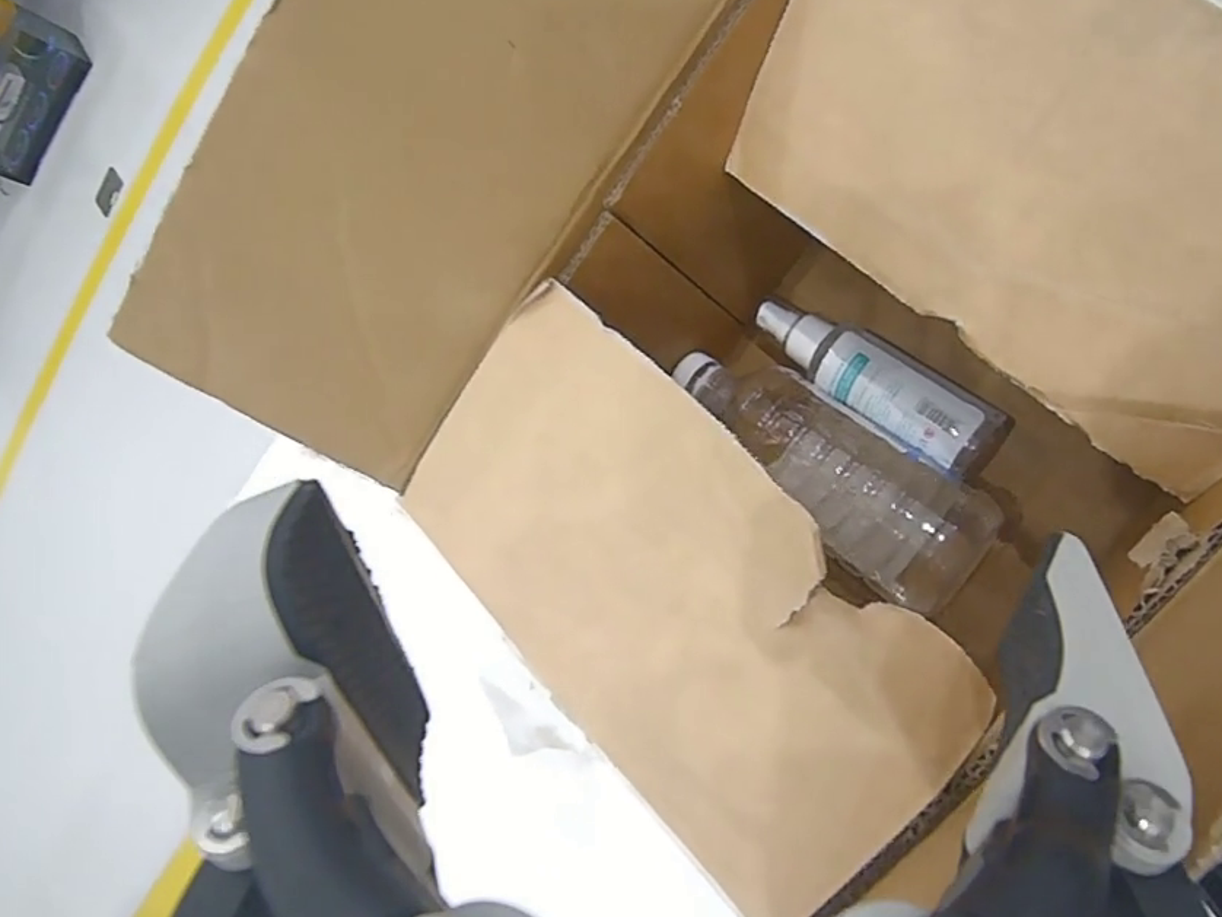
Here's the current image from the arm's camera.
How much jaw opening does the spray bottle at (888,395) require? Roughly is fine.

Around 4 centimeters

wondering how long the spray bottle at (888,395) is
Roughly is fine.

Around 14 centimeters

